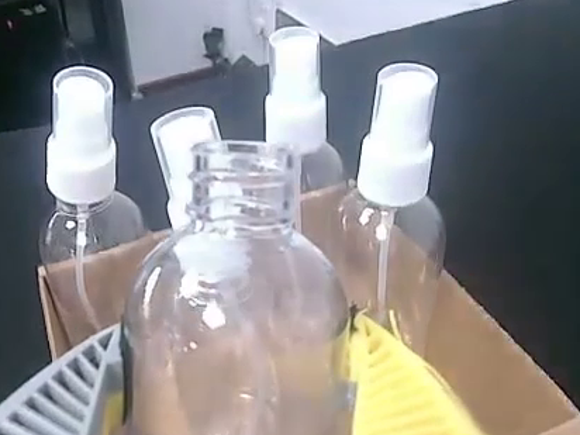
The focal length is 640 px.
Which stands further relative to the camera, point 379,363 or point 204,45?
point 204,45

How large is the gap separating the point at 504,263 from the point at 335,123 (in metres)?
0.165

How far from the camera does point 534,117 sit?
47.1 centimetres

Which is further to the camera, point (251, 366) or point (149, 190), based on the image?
point (149, 190)

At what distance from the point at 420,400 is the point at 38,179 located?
36.5cm

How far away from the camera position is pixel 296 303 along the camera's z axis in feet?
0.370

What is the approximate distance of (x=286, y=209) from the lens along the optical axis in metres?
0.116

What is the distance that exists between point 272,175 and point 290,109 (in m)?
0.107

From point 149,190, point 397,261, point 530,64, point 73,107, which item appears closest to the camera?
point 73,107

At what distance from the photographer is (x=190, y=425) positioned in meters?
0.111

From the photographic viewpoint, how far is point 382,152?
191mm

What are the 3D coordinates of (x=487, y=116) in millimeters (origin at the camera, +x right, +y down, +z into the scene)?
(138, -71, 473)

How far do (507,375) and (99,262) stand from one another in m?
0.152

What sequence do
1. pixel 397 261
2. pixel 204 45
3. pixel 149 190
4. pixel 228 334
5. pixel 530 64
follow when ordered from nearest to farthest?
pixel 228 334, pixel 397 261, pixel 149 190, pixel 530 64, pixel 204 45

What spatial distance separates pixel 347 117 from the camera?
472 mm

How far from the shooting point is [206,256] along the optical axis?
11.2cm

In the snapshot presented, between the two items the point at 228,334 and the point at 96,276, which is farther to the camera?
the point at 96,276

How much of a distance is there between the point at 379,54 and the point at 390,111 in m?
0.385

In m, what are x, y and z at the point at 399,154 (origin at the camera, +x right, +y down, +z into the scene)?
(0.031, -0.018, 0.189)

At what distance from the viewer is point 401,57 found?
1.795 feet

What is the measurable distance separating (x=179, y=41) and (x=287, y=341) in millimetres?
1897

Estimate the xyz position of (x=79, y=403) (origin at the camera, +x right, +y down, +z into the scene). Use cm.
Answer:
(-3.2, 2.9, 9.6)

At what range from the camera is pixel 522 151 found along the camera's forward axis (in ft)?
1.440
